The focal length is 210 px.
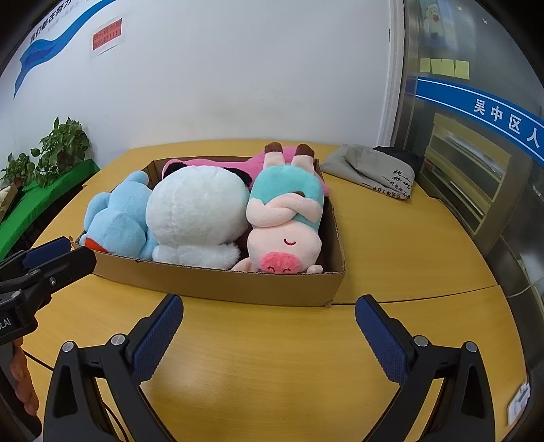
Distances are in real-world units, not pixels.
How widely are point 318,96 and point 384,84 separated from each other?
330 millimetres

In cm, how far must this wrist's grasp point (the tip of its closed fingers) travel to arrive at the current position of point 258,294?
15.3

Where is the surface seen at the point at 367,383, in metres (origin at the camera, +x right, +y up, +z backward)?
(0.130, -0.195, -0.200)

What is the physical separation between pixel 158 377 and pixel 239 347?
0.401 feet

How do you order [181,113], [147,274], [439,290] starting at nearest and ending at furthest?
[147,274] < [439,290] < [181,113]

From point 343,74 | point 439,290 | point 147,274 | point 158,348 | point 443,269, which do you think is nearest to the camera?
point 158,348

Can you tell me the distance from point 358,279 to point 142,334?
1.102ft

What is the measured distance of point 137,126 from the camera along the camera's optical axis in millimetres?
834

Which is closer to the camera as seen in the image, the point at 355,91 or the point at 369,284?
the point at 369,284

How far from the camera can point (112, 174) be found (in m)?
0.670

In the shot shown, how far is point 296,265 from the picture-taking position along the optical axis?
0.774ft

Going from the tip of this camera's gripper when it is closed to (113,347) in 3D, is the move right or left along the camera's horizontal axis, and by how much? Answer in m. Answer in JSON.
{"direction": "left", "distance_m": 0.064}

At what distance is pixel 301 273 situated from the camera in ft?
0.803

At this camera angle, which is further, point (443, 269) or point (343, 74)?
point (343, 74)

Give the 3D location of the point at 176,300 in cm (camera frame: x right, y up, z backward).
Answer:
(-5.0, -3.6, -10.2)

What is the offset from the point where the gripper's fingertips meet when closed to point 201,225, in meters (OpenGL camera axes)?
(-0.085, 0.047, -0.124)

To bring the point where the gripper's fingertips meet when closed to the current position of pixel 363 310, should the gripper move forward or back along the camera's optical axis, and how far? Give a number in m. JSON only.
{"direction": "back", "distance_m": 0.031}

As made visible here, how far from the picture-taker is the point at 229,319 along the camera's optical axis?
27.6cm

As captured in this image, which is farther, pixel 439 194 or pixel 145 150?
pixel 145 150

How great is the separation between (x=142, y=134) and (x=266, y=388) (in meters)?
1.177

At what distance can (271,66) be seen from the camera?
66.0cm

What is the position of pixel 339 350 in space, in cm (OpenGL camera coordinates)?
(9.5, -15.8, -24.1)

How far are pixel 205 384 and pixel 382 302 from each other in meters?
0.291

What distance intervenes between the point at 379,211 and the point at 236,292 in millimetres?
417

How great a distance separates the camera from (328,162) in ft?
2.066

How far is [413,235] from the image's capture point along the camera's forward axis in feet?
1.371

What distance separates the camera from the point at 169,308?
0.093 metres
